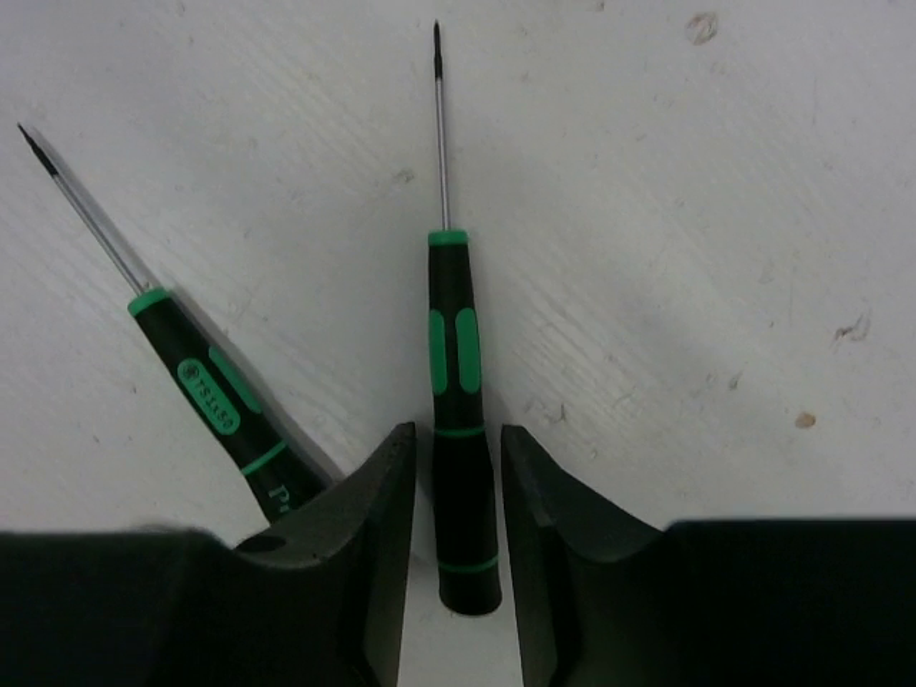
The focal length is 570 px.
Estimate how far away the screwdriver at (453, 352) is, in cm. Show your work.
True span ≈ 14.2 cm
Edges: (433, 49), (471, 615)
Span in pixels = √((471 − 433)² + (615 − 49)²) = 567 px
Distance from the camera = focal length × true span ÷ span in pixels = 570 × 14.2 ÷ 567 = 14.3 cm
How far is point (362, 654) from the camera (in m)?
0.067
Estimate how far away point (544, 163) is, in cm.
14.2
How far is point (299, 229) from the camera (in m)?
0.141
